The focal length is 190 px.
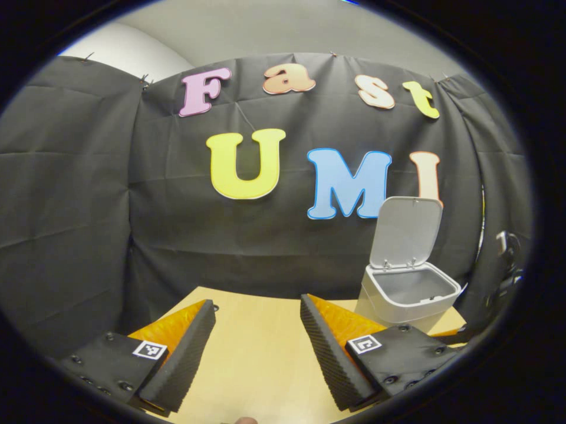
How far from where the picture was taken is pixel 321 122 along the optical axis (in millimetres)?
788

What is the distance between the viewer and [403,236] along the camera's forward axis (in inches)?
17.01

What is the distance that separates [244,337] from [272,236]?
47.4 cm

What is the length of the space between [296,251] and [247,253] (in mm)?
216

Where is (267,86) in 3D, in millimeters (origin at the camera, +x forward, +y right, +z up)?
(803, -44, 759)

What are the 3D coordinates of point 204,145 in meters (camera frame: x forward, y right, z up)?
(0.802, -0.367, 0.373)

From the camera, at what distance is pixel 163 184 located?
31.79 inches

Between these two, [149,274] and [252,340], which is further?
[149,274]

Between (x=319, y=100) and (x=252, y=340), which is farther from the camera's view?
(x=319, y=100)

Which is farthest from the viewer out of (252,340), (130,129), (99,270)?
(130,129)

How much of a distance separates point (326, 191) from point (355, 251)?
0.321 meters

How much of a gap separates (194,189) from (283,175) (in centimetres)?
41.7

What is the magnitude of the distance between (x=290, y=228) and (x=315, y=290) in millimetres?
347

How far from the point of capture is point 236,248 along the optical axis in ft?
2.653

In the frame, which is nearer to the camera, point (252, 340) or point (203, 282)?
point (252, 340)

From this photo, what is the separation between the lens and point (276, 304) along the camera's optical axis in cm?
67.6

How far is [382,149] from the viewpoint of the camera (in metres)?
0.766

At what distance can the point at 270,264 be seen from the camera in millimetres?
801

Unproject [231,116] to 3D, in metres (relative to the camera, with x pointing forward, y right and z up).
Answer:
(0.807, -0.236, 0.543)

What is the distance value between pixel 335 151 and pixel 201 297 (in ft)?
3.064

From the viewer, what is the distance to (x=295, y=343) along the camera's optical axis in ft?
1.440

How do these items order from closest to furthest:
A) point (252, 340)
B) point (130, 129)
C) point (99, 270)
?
point (252, 340) < point (99, 270) < point (130, 129)

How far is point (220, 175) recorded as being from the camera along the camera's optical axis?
0.797 metres
